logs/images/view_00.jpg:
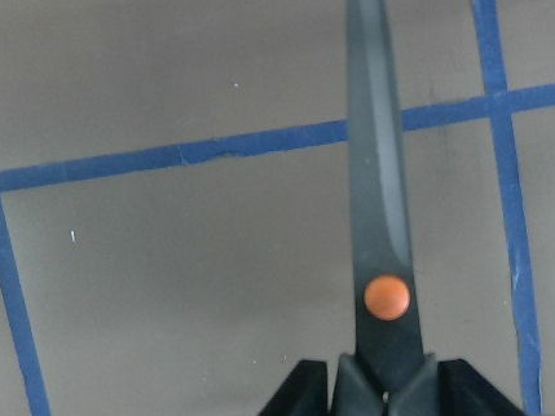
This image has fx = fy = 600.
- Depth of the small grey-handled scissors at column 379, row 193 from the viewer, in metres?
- Approximately 0.137 m.
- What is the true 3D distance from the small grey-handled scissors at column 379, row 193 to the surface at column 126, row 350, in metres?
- 0.201 m or so.
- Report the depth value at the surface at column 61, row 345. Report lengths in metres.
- The depth is 0.301 m.
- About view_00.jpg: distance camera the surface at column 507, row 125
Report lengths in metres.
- The camera is 0.263 m from the surface at column 507, row 125.
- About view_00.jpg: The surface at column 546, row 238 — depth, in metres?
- Close to 0.269 m.
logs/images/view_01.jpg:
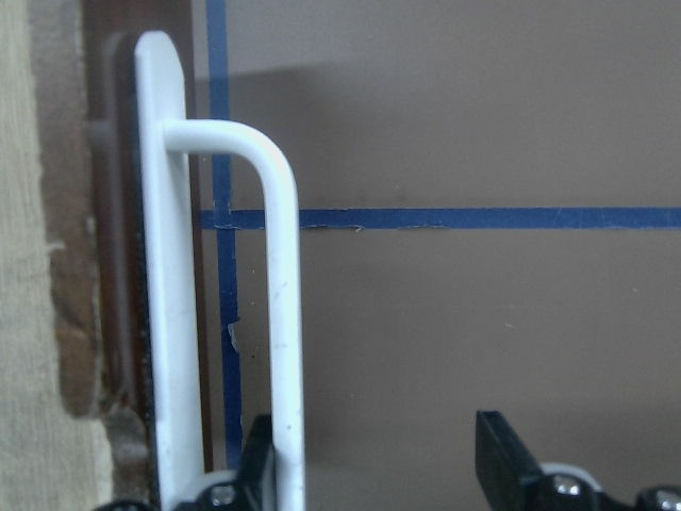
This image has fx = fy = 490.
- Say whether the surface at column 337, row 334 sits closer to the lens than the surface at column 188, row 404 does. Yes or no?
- No.
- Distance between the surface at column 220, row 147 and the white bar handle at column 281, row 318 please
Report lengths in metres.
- Best guess: 0.052 m.
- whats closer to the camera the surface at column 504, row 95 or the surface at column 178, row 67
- That would be the surface at column 178, row 67.
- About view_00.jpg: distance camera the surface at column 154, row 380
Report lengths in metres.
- Roughly 0.298 m from the viewpoint.
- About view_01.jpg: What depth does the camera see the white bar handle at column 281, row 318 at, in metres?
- 0.142 m or so.
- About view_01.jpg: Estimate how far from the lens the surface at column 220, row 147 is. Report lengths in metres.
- 0.140 m from the camera.
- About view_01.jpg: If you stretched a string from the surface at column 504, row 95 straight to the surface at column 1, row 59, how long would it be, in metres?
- Looks like 0.195 m.
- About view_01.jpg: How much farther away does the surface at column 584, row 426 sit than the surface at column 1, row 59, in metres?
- My estimate is 0.100 m.
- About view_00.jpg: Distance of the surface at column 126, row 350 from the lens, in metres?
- Its depth is about 0.298 m.
